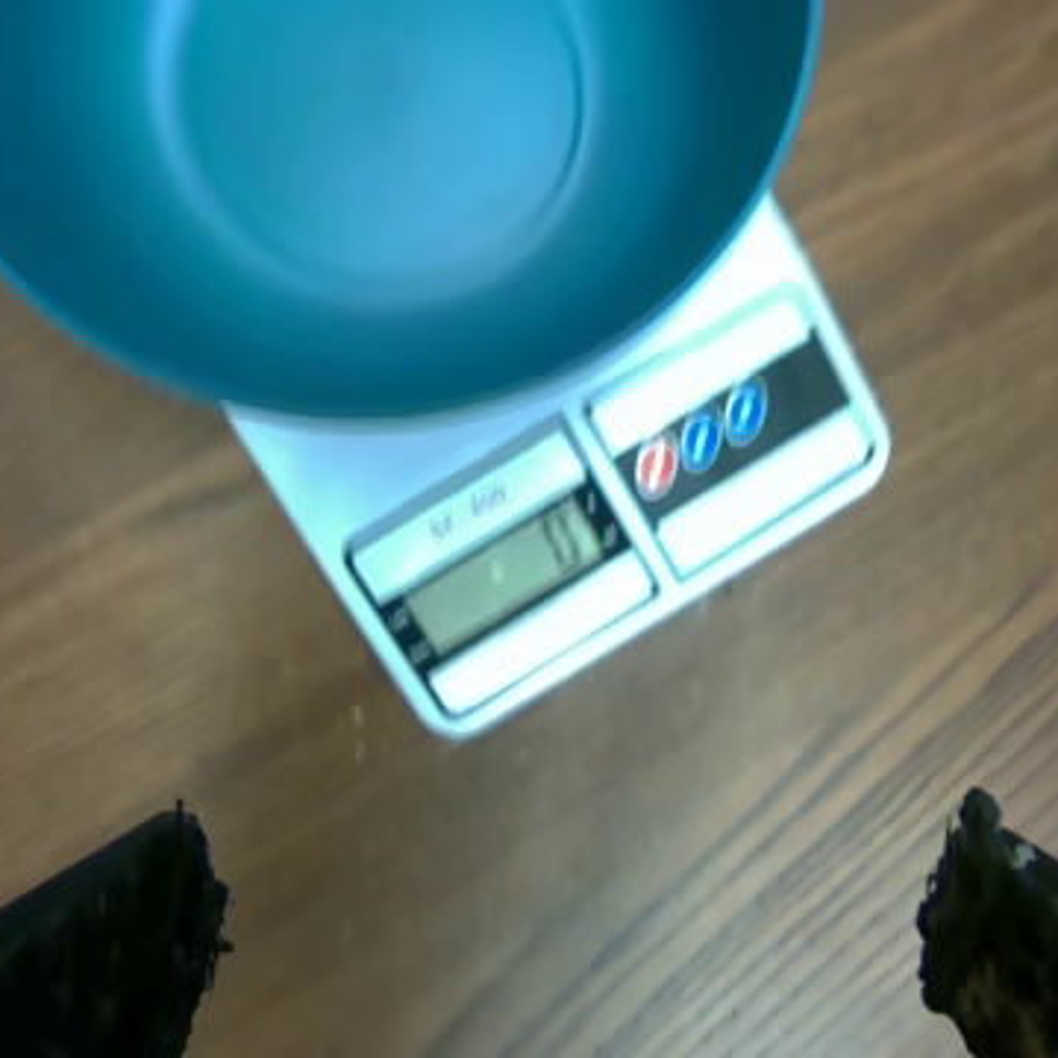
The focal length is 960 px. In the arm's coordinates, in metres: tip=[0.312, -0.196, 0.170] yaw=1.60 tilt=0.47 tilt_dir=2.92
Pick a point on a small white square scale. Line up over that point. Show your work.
Small white square scale: at (521, 524)
Going straight down, the gripper lands at: (515, 651)
Gap right in the picture ≈ 0.002 m
Gap up in the picture ≈ 0.034 m
Picture right, in the arm's axes = (cos(yaw), sin(yaw)) = (cos(1.60), sin(1.60)) = (-0.029, 1.000)
Picture up, in the arm's axes = (-sin(yaw), cos(yaw)) = (-1.000, -0.029)
Move = gap right * picture right + gap up * picture up = 0.002 * (-0.029, 1.000) + 0.034 * (-1.000, -0.029) = (-0.034, 0.001) m
Goal = tip + move = (0.312, -0.196) + (-0.034, 0.001) = (0.278, -0.195) m
Distance to move = sqrt((-0.034)^2 + 0.001^2) = 0.034 m
Lined up before the move (within 0.02 m)? 0.034 >= 0.02, so no
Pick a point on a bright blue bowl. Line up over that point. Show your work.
Bright blue bowl: at (351, 204)
Going straight down, the gripper lands at: (515, 651)
Gap right in the picture ≈ -0.042 m
Gap up in the picture ≈ 0.112 m
Picture right, in the arm's axes = (cos(yaw), sin(yaw)) = (cos(1.60), sin(1.60)) = (-0.029, 1.000)
Picture up, in the arm's axes = (-sin(yaw), cos(yaw)) = (-1.000, -0.029)
Move = gap right * picture right + gap up * picture up = -0.042 * (-0.029, 1.000) + 0.112 * (-1.000, -0.029) = (-0.111, -0.045) m
Goal = tip + move = (0.312, -0.196) + (-0.111, -0.045) = (0.201, -0.241) m
Distance to move = sqrt((-0.111)^2 + (-0.045)^2) = 0.120 m
Lined up before the move (within 0.02 m)? 0.120 >= 0.02, so no
